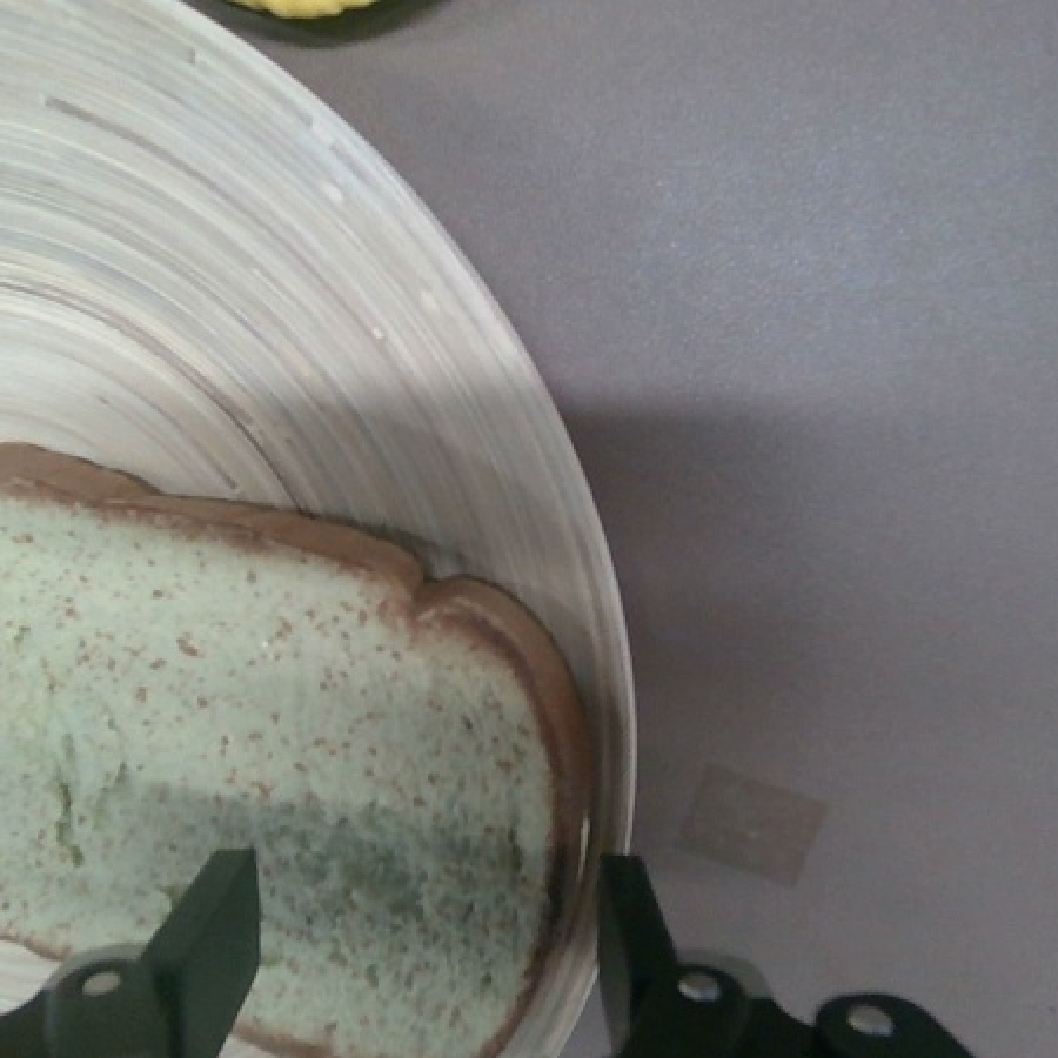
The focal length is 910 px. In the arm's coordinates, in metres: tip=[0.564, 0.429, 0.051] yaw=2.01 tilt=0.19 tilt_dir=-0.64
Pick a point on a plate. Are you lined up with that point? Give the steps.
Plate: at (62, 224)
Going straight down, the gripper lands at: (435, 899)
Gap right in the image ≈ -0.075 m
Gap up in the image ≈ 0.123 m
Image right, in the arm's axes = (cos(yaw), sin(yaw)) = (cos(2.01), sin(2.01)) = (-0.425, 0.905)
Image up, in the arm's axes = (-sin(yaw), cos(yaw)) = (-0.905, -0.425)
Move = gap right × image right + gap up × image up = -0.075 × (-0.425, 0.905) + 0.123 × (-0.905, -0.425) = (-0.079, -0.120) m
New position = tip + move = (0.564, 0.429) + (-0.079, -0.120) = (0.485, 0.309) m
Length of the move = √((-0.079)² + (-0.120)²) = 0.144 m
Lined up (within 0.02 m)? 0.144 ≥ 0.02, so no
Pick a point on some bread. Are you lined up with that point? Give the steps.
Bread: at (193, 675)
Going straight down, the gripper lands at: (435, 899)
Gap right in the image ≈ -0.047 m
Gap up in the image ≈ 0.038 m
Image right, in the arm's axes = (cos(yaw), sin(yaw)) = (cos(2.01), sin(2.01)) = (-0.425, 0.905)
Image up, in the arm's axes = (-sin(yaw), cos(yaw)) = (-0.905, -0.425)
Move = gap right × image right + gap up × image up = -0.047 × (-0.425, 0.905) + 0.038 × (-0.905, -0.425) = (-0.014, -0.059) m
New position = tip + move = (0.564, 0.429) + (-0.014, -0.059) = (0.550, 0.370) m
Length of the move = √((-0.014)² + (-0.059)²) = 0.061 m
Lined up (within 0.02 m)? 0.061 ≥ 0.02, so no
